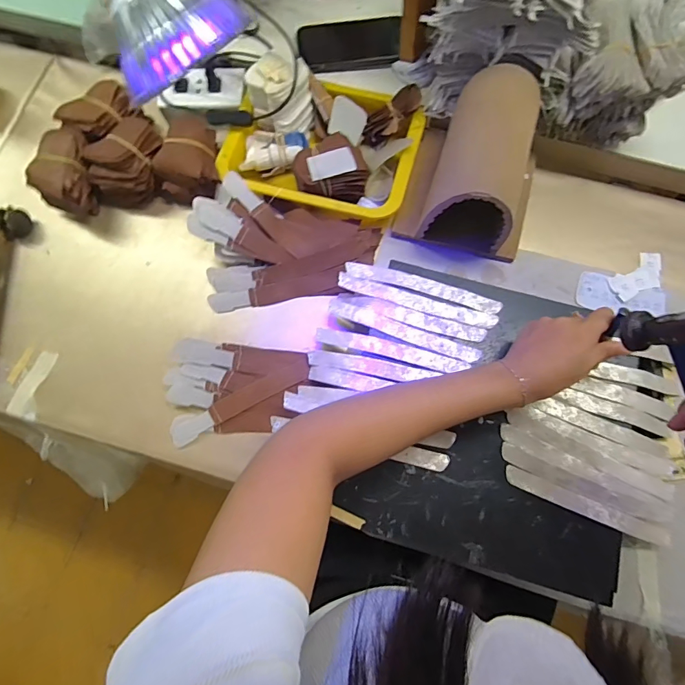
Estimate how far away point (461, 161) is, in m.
0.47
